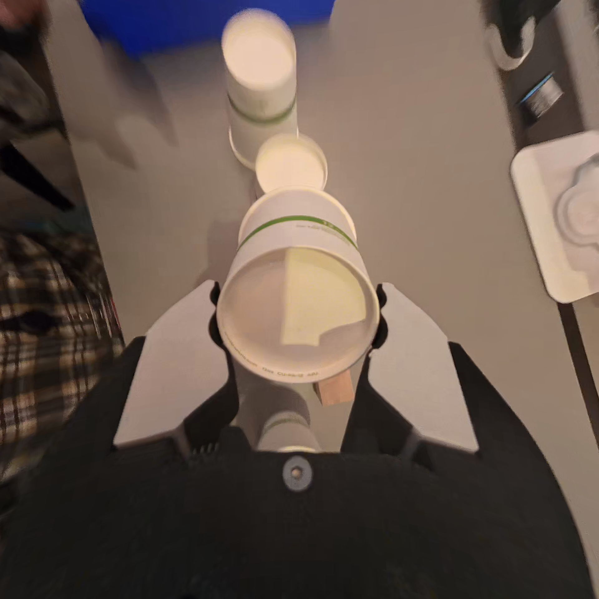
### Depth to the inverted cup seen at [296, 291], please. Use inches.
3.6 inches

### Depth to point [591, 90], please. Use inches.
14.8 inches

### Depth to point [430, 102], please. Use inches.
13.8 inches

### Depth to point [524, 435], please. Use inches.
2.4 inches

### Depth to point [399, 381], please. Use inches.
2.9 inches

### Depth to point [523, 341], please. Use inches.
14.0 inches

